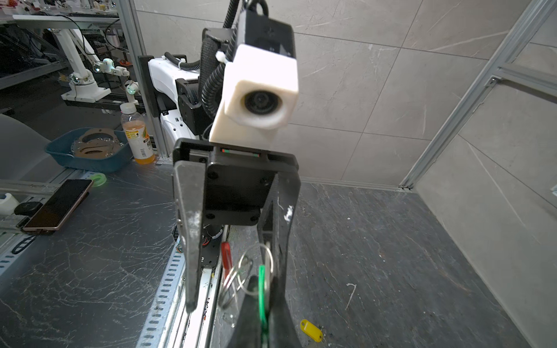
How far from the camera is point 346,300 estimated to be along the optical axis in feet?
1.521

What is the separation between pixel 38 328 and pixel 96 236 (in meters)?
0.185

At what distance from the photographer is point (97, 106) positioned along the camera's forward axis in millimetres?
1024

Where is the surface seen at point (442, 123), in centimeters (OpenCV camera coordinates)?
(63.0, -16.9, 69.5)

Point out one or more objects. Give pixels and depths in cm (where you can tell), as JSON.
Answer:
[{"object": "yellow-tagged key", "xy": [311, 330], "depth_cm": 40.9}, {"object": "red sleeve", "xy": [226, 259]}]

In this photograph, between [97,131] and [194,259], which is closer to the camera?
[194,259]

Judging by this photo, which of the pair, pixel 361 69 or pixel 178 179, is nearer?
pixel 178 179

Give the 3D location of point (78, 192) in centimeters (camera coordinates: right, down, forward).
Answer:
(-54.6, 5.0, 56.9)

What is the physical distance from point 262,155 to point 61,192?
70.6cm

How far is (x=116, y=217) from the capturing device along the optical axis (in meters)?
0.552

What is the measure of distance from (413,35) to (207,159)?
70.2 centimetres

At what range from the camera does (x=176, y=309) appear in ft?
1.360

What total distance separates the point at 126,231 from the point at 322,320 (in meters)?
0.533

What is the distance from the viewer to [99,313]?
1.284ft

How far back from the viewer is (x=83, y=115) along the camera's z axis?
1012 millimetres

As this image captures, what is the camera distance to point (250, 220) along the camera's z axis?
186 mm

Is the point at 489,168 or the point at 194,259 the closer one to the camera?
the point at 194,259

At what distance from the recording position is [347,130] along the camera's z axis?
0.719m
